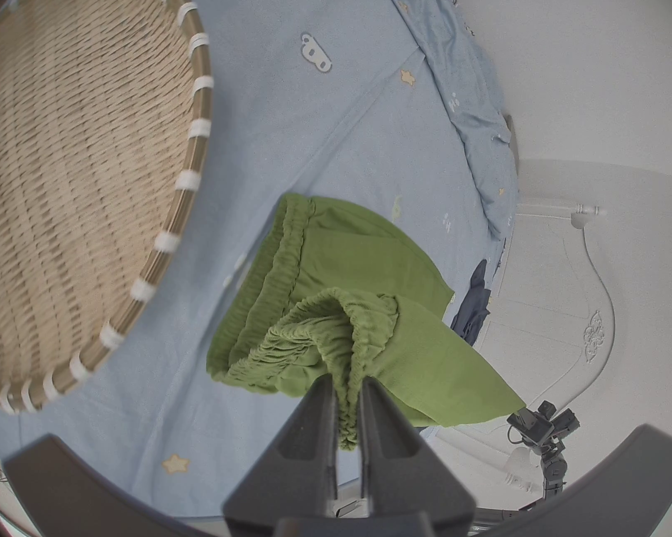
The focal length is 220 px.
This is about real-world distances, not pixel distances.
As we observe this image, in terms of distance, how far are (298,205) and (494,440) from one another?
1.171 m

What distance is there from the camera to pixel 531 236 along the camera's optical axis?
36.16 inches

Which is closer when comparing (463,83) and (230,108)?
(230,108)

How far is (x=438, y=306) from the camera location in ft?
1.554

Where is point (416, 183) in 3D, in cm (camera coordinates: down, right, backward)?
(-14.6, 13.7, -34.1)

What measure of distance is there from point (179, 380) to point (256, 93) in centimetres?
27.2

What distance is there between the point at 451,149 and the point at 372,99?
280 mm

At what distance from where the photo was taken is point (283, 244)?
0.624 feet

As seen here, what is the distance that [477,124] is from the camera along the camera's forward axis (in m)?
0.418

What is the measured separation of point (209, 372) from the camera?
17.4cm

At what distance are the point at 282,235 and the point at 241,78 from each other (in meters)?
0.153

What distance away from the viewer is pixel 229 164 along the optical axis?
0.524 ft

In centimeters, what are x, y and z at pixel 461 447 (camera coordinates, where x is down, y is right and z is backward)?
(82.1, 56.1, -71.0)

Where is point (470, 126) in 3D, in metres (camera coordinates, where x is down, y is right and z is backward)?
(-0.353, 0.330, -0.413)

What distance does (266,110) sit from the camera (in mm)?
167

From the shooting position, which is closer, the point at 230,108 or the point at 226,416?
the point at 230,108

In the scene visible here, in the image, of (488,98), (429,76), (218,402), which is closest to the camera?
(218,402)

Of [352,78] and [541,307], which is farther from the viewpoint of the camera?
[541,307]

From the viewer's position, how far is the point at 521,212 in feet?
3.302

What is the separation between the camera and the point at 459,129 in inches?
16.24

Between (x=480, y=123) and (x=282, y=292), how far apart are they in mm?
626

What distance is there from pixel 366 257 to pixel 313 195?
0.103 m

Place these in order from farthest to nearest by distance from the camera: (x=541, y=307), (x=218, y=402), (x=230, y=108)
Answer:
(x=541, y=307), (x=218, y=402), (x=230, y=108)
